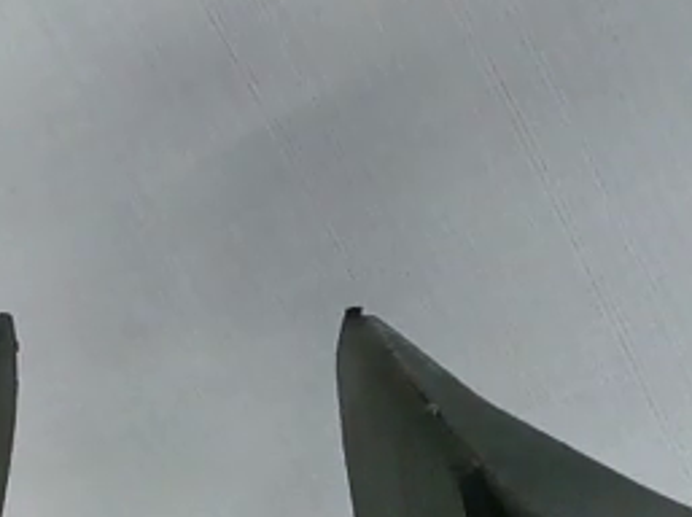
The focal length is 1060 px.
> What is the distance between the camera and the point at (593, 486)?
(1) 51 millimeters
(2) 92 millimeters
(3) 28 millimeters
(2)
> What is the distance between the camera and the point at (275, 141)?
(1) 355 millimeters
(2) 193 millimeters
(2)
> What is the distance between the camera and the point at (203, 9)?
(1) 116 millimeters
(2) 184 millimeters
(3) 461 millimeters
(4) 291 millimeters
(2)
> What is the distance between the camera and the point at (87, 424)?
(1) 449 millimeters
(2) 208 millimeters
(2)
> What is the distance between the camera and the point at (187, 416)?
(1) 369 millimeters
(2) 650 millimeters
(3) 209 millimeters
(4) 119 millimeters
(3)
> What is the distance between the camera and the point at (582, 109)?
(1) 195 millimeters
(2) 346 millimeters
(1)
